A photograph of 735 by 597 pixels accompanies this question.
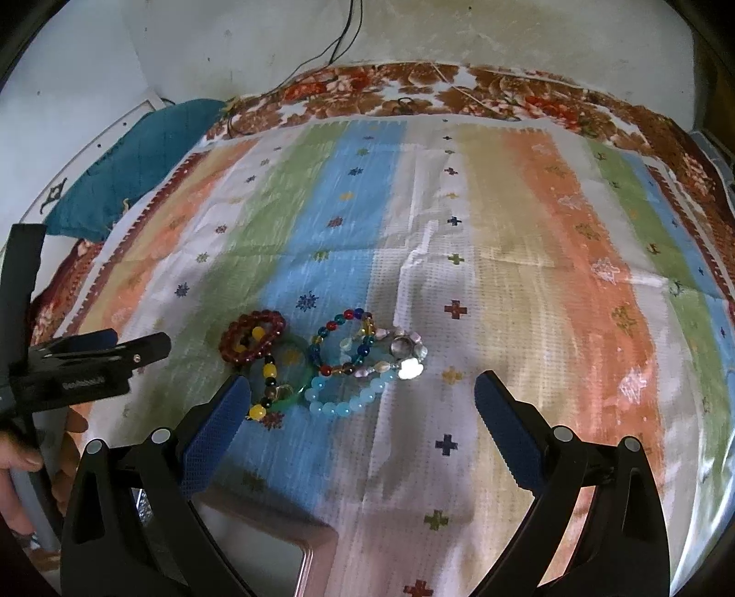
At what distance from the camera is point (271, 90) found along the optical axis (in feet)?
2.32

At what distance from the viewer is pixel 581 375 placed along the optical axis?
0.19 m

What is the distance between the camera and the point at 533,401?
186mm

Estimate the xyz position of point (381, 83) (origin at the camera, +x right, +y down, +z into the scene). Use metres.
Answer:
(0.040, -0.604, 0.619)

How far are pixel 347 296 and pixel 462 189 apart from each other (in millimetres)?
213

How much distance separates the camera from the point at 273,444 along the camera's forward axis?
200 mm

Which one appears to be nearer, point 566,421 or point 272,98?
point 566,421

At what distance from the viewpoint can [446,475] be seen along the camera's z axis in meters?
0.17

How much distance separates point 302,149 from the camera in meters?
0.47

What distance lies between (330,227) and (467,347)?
21.2 cm

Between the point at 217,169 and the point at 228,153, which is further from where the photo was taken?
the point at 228,153

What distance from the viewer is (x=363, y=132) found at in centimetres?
47.8

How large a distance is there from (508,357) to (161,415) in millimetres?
333

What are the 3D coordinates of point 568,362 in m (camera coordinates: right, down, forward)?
(0.175, 0.053, 0.195)

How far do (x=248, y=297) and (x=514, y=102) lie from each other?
2.315 feet

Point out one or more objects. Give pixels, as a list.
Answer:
- tin box (257, 546)

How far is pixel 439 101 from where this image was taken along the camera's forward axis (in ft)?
1.73

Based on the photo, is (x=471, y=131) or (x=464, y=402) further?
(x=471, y=131)
